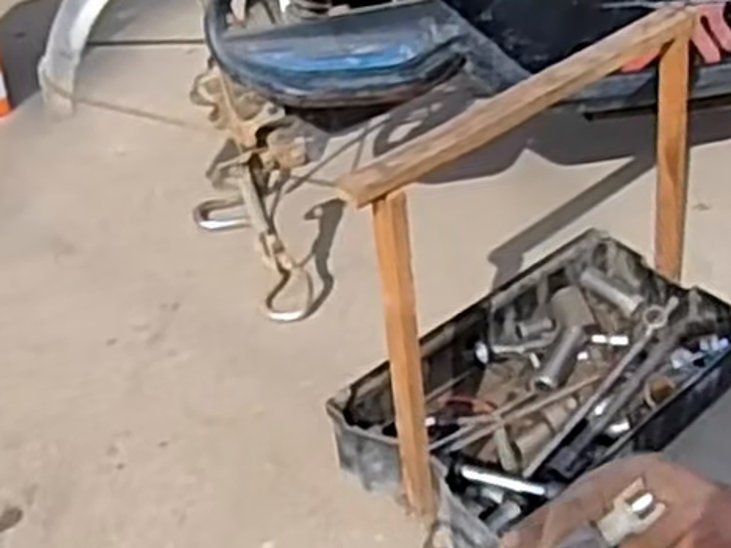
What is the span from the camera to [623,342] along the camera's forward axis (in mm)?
1070

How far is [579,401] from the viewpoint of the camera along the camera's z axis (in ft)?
3.382

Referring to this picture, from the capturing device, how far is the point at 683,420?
0.991 m

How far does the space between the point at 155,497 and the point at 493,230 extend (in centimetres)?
50.2

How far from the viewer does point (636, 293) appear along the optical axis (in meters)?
1.117

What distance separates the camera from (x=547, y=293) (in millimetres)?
1131

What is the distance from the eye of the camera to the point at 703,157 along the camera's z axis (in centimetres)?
137.3

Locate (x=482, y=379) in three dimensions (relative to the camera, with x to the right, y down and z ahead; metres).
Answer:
(0.125, 0.106, 1.087)

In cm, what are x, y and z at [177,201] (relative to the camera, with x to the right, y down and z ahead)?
(-22.4, -9.5, 137.6)

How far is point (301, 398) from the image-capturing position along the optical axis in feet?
3.593

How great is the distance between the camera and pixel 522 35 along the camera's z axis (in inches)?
40.08

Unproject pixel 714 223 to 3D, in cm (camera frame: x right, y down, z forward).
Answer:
(43.5, -6.2, 126.1)

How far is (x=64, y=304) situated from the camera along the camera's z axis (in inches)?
49.27
